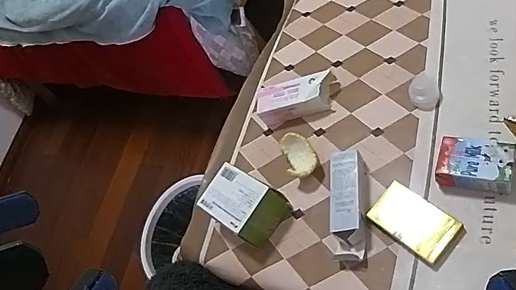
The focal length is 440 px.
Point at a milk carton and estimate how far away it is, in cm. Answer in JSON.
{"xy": [475, 166], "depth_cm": 53.4}
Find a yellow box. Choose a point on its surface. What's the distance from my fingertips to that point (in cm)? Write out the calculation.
Where the fingertips would meet: at (305, 269), depth ~ 12.9 cm
Yellow box: at (415, 223), depth ~ 54.4 cm
Forward = object depth - fingertip depth = 54.4 - 12.9 = 41.5 cm
Right of the fingertips ~ 14.4 cm
Down from the fingertips ~ 6.0 cm
Straight-line distance = sqrt(forward**2 + right**2 + down**2) = sqrt(41.5**2 + 14.4**2 + 6.0**2) = 44.3 cm
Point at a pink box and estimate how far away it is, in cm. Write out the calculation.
Pixel: (294, 97)
Edge pixels: (255, 111), (331, 91)
Size in pixels = sqrt((331 - 255)**2 + (111 - 91)**2) = 79 px
Real size ~ 12.9 cm
Depth = focal length * real size / size in pixels = 440 * 12.9 / 79 = 71.8 cm
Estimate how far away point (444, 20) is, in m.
0.68
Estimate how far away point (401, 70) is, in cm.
67.0
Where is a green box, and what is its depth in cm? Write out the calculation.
Pixel: (243, 207)
Edge pixels: (212, 181), (277, 227)
Size in pixels = sqrt((277 - 212)**2 + (227 - 181)**2) = 80 px
Real size ~ 11.8 cm
Depth = focal length * real size / size in pixels = 440 * 11.8 / 80 = 64.9 cm
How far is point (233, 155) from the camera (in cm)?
72.4
